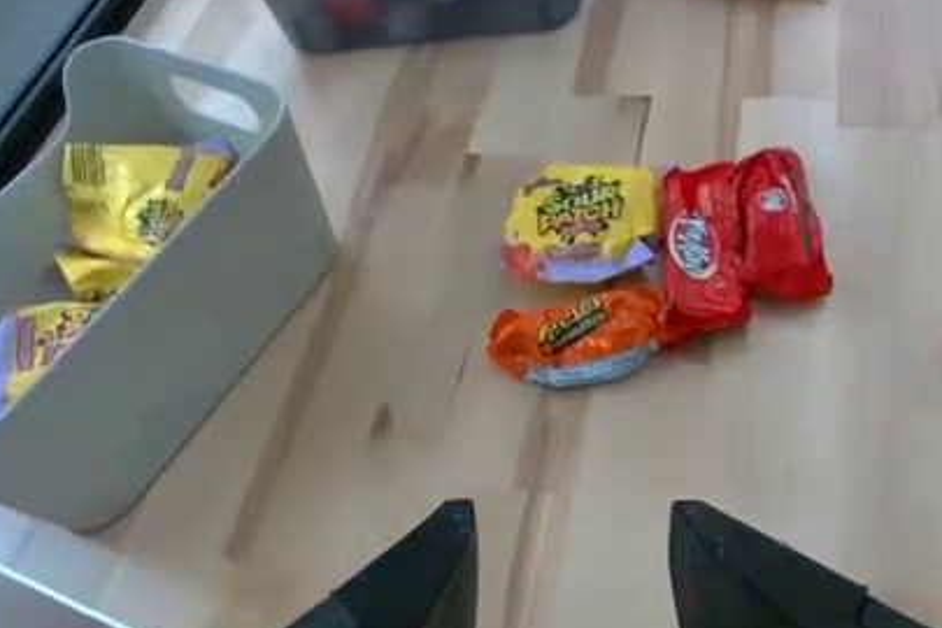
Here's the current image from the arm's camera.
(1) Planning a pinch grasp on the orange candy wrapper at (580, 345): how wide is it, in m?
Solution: around 0.03 metres
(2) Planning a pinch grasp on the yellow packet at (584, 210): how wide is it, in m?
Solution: around 0.07 metres
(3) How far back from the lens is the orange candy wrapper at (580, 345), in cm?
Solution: around 29 centimetres
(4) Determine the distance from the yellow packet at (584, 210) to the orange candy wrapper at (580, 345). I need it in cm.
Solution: around 7 centimetres
